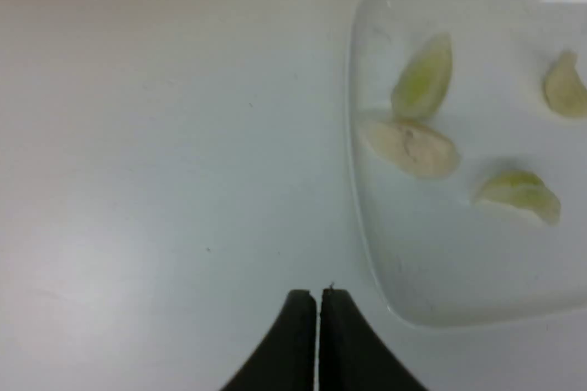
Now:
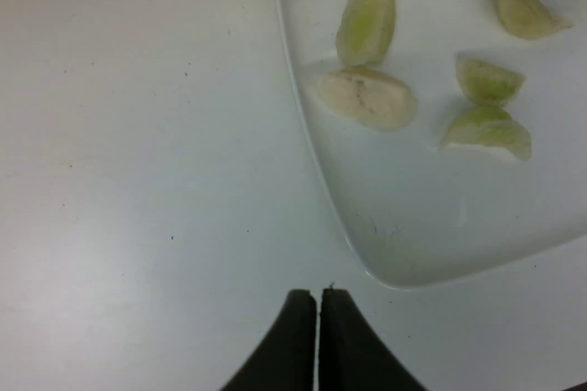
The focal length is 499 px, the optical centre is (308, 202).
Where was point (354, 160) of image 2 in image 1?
[392, 201]
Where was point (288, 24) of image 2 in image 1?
[352, 71]
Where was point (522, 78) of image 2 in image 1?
[559, 152]
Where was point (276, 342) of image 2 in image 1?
on the gripper
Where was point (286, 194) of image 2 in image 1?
[326, 222]
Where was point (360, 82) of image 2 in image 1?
[409, 132]
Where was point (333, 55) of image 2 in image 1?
[387, 106]
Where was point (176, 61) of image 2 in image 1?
[249, 89]
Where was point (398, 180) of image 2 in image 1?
[430, 226]
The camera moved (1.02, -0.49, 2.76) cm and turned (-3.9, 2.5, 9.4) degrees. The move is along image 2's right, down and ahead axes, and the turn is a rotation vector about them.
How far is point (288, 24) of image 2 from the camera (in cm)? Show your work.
Match in image 1: (352, 71)
Lens distortion: small
With the camera's turn undone = (352, 71) rotated by (3.9, -2.5, -9.4) degrees = (306, 31)
Disparity in x = 306 − 288 = 18 px
Pixels from centre = 306 − 308 = -2 px
Depth = (focal length × move right − pixels from centre × move ahead) / disparity = (499 × 1.02 − (-2) × 2.76) / 18 = (508.98 − (-5.52)) / 18 = 514.5 / 18 = 28.6 cm
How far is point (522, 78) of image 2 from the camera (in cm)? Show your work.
Match in image 1: (559, 152)
Lens distortion: small
With the camera's turn undone = (559, 152) rotated by (3.9, -2.5, -9.4) degrees = (521, 81)
Disparity in y = 81 − 78 = 3 px, too small to triangulate
Estimated depth ≈ 31.6 cm
